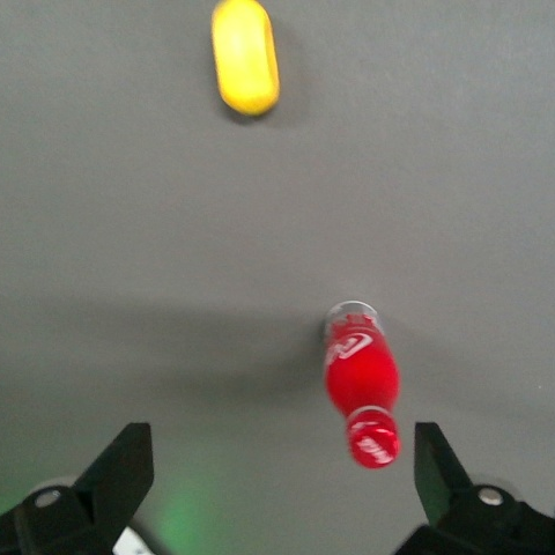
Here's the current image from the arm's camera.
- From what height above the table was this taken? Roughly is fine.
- about 39 centimeters
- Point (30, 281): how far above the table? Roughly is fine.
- about 0 centimeters
